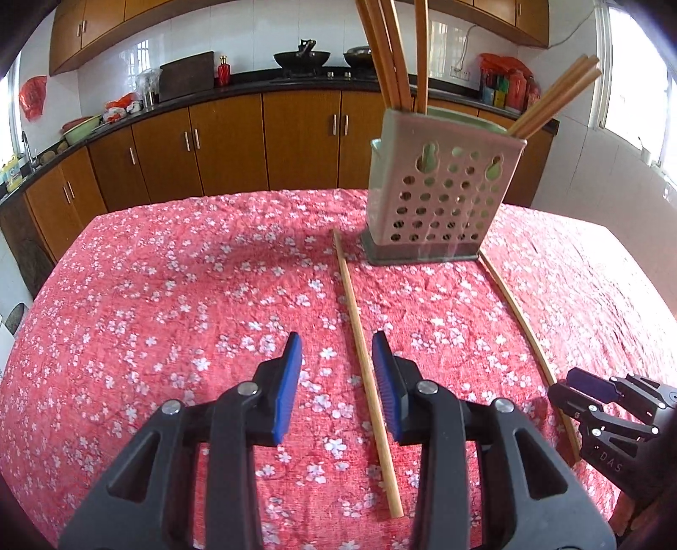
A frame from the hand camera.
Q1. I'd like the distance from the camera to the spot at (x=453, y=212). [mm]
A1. About 218 millimetres

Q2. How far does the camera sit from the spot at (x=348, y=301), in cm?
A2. About 20.9 centimetres

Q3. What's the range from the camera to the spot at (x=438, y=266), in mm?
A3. About 250 millimetres

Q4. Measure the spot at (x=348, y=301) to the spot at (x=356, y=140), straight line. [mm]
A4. About 1235 millimetres

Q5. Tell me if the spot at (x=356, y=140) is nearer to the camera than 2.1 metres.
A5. Yep

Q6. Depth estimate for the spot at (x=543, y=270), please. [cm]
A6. About 25.8 centimetres

